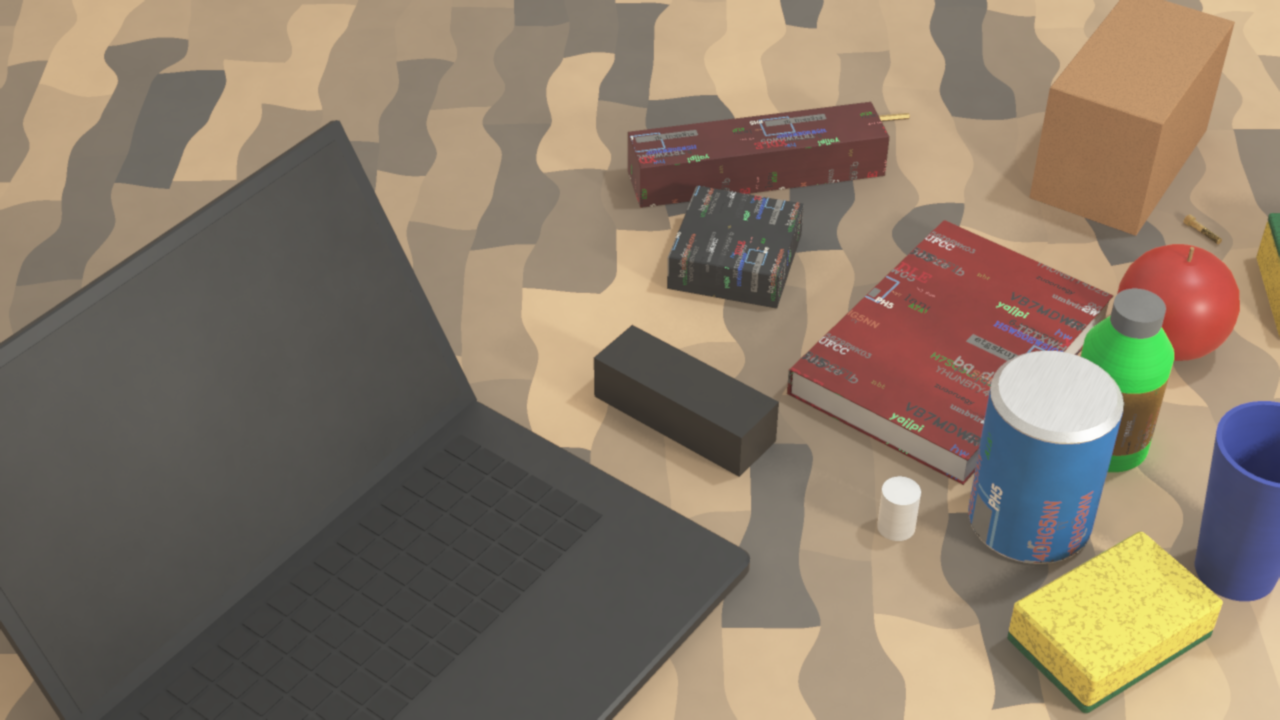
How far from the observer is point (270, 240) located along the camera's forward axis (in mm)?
1062

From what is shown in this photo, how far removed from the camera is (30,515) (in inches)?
37.86

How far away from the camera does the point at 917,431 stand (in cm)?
113.8

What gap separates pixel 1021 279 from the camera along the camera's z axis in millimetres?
1242

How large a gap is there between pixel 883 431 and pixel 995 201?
10.42 inches

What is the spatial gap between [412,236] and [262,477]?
0.298 meters

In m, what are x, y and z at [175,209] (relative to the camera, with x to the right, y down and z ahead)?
(-0.335, -0.108, 1.331)

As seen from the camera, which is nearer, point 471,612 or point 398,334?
point 471,612

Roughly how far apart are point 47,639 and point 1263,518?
657 mm

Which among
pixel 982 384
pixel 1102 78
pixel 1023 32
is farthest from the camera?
pixel 1023 32

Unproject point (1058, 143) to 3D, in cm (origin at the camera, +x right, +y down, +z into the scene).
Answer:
(29.5, -15.2, 130.0)

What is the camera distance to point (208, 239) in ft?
3.389

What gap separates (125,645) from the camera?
1002 mm

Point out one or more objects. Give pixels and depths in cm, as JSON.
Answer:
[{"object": "book", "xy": [942, 345], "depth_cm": 119.5}, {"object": "bolt", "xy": [1201, 228], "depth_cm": 130.9}]

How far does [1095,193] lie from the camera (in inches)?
51.50

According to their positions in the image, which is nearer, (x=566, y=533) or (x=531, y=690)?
(x=531, y=690)

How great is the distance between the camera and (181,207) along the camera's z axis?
1.333 m

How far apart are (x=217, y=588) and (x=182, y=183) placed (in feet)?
1.365
